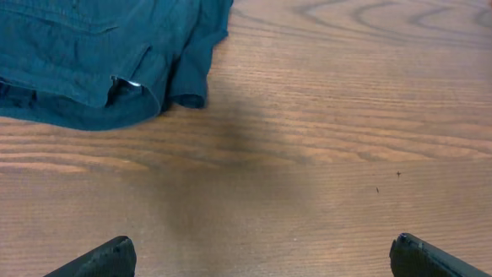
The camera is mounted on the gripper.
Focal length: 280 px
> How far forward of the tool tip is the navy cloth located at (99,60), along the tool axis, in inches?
9.4 inches
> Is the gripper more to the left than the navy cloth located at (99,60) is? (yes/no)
no
